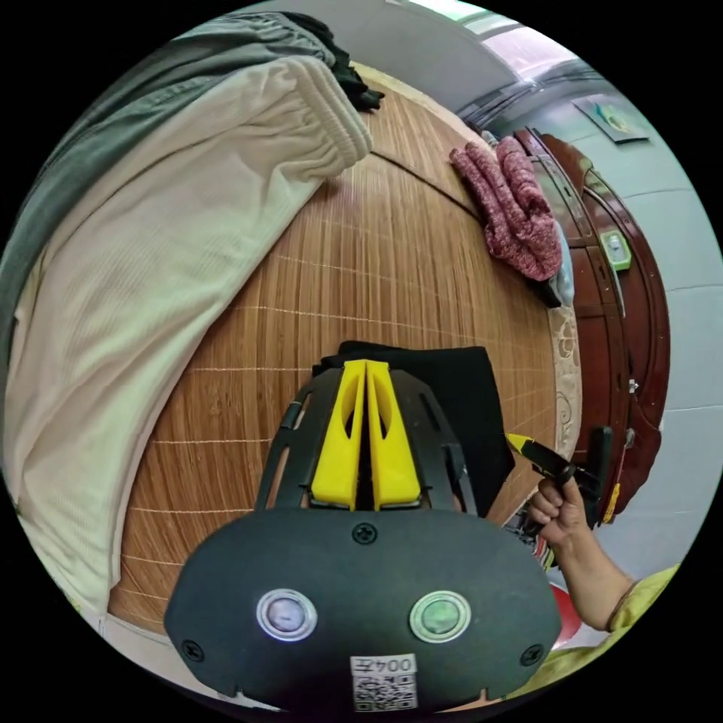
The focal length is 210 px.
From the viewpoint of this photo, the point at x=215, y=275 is 12 centimetres away.
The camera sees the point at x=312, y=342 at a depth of 18 centimetres.
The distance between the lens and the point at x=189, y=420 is 12 centimetres.
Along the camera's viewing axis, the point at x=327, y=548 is 4 centimetres out.
